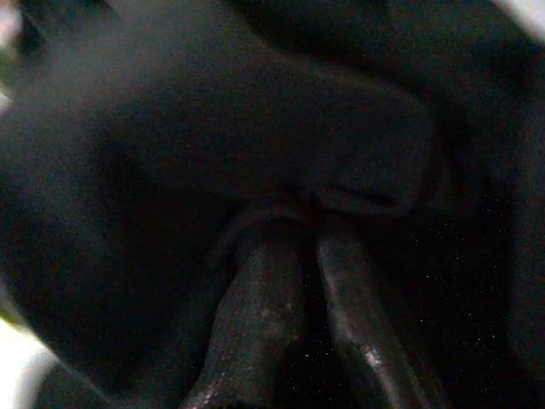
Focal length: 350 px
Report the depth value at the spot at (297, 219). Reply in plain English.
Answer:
Maybe 3.3 inches.
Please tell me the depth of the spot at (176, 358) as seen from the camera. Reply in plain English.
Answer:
That's 3.1 inches.
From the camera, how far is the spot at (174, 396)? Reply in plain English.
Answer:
3.0 inches, roughly.
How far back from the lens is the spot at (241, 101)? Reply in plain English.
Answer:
The spot at (241, 101) sits about 2.9 inches away.
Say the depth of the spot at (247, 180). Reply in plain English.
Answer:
Maybe 3.1 inches.
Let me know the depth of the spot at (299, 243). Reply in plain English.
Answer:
3.0 inches or so.
